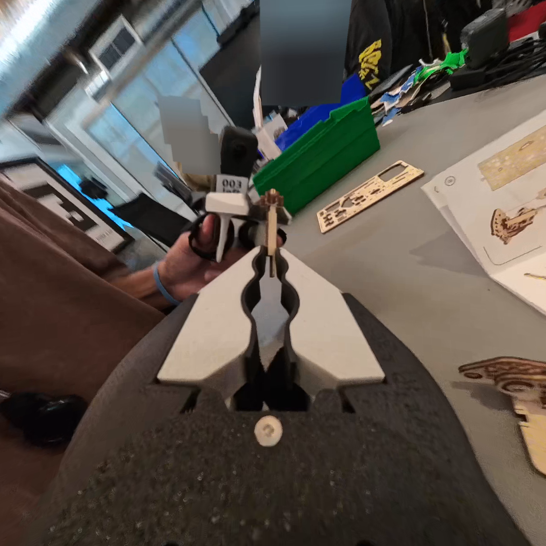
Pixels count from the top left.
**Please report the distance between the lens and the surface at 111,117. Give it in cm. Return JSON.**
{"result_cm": 427.0}

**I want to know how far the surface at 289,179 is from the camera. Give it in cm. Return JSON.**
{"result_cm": 49.7}

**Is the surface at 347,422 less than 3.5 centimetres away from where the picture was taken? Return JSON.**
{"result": false}

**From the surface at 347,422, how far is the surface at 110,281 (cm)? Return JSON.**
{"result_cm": 37.9}

